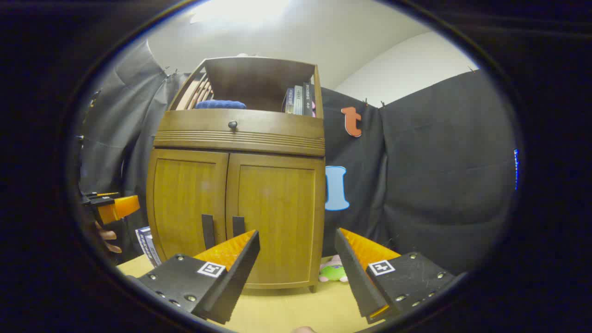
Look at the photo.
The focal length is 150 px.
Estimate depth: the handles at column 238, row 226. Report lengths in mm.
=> 335 mm
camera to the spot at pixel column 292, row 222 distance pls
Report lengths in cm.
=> 41 cm
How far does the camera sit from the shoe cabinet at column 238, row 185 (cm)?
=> 38 cm
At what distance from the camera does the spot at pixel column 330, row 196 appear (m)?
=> 0.87 m
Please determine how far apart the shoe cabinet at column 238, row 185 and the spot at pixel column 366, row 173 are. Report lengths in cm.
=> 89 cm
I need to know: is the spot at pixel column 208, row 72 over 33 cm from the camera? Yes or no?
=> yes
